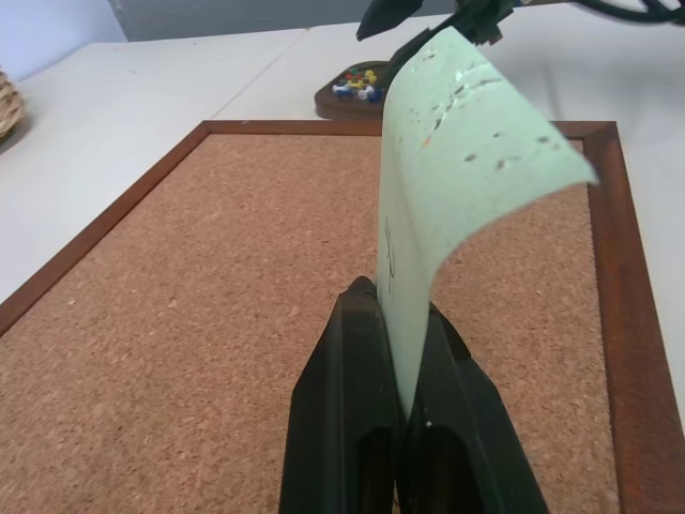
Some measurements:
shallower of the spot at pixel (642, 333) and the spot at pixel (619, 498): spot at pixel (619, 498)
shallower of the spot at pixel (208, 436) and the spot at pixel (203, 354): spot at pixel (208, 436)
shallower of the spot at pixel (173, 190) and the spot at pixel (395, 395): spot at pixel (395, 395)
estimated 3D distance, the spot at pixel (208, 436) to the spot at pixel (619, 498) (cm): 13
distance camera to the spot at pixel (108, 201) (cm): 29
